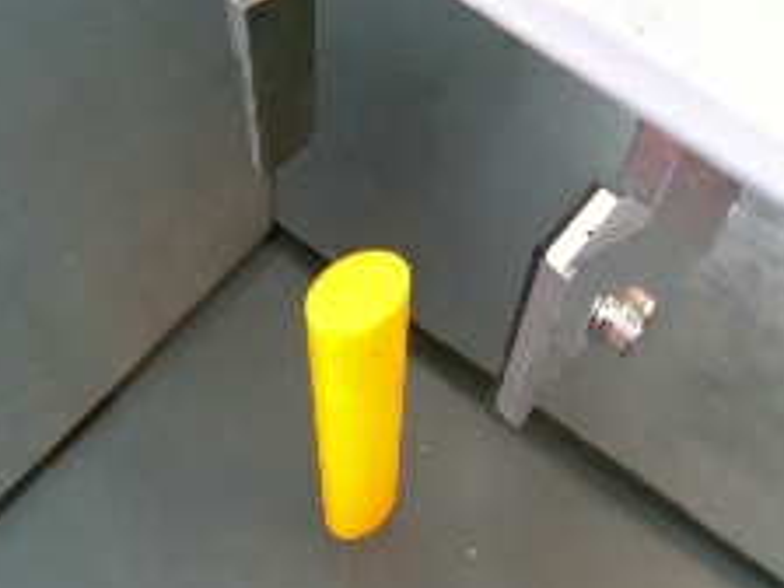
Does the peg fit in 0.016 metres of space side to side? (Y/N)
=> N.
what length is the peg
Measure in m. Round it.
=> Approximately 0.10 metres.
